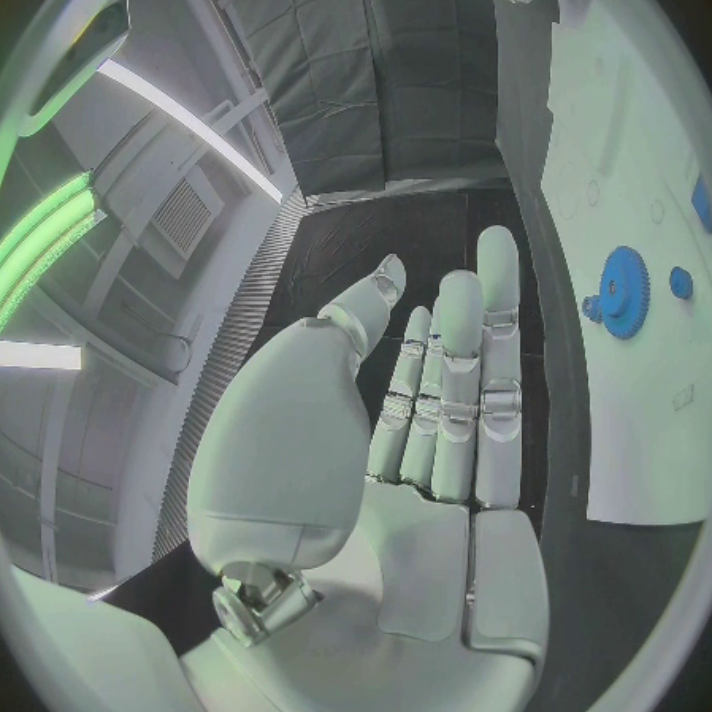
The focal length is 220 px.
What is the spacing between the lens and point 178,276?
57.50 inches

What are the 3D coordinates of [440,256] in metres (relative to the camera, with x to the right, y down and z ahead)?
(0.383, -0.366, 0.901)

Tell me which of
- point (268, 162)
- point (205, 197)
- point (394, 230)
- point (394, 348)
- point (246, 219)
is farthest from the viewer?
point (268, 162)

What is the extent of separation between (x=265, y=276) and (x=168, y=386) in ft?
3.161

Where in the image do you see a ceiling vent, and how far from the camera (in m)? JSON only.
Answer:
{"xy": [181, 216], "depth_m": 1.356}

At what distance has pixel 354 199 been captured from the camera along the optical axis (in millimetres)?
1308

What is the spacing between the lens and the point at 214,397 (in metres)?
1.062

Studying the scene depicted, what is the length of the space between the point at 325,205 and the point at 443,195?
0.808 meters

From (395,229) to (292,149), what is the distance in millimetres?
787

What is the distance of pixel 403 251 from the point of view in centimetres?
97.8

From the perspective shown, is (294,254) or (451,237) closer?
(451,237)

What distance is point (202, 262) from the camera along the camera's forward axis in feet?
5.369

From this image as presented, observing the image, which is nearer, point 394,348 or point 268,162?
point 394,348

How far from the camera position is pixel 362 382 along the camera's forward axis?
31.12 inches

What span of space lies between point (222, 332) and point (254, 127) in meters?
2.262

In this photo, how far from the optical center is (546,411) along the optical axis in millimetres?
545

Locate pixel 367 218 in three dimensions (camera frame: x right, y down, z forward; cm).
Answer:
(6.5, -65.2, 117.2)

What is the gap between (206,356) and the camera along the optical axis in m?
1.230
